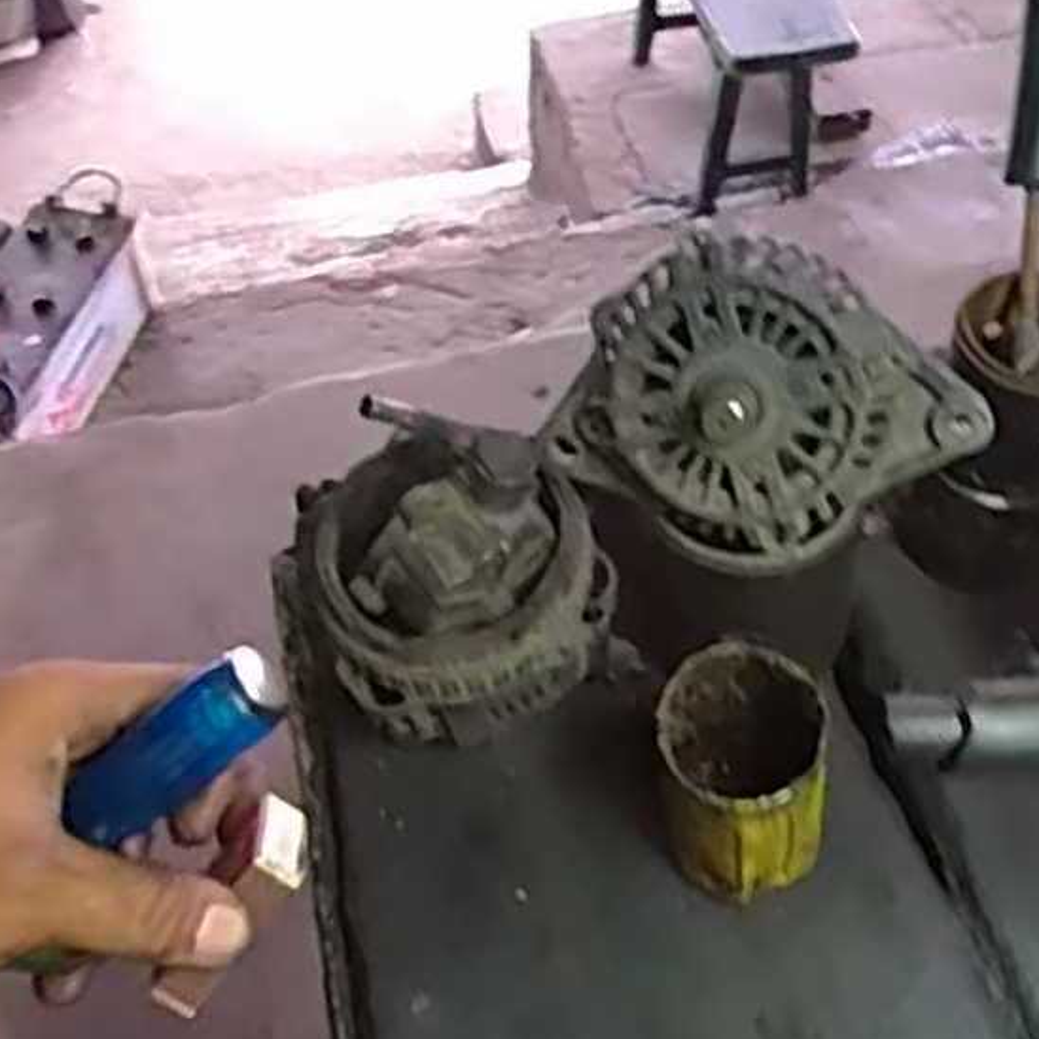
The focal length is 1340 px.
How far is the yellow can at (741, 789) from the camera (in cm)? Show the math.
Edge pixels: (741, 641), (741, 905)
Real size ≈ 12.2 cm
Apparent size = 905 − 641 = 264 px
Depth = focal length × real size ÷ apparent size = 1340 × 12.2 ÷ 264 = 61.9 cm
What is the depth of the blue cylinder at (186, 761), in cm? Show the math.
Edge pixels: (67, 833), (274, 673)
Real size ≈ 7.5 cm
Apparent size = √((274 − 67)² + (833 − 673)²) = 262 px
Depth = focal length × real size ÷ apparent size = 1340 × 7.5 ÷ 262 = 38.4 cm
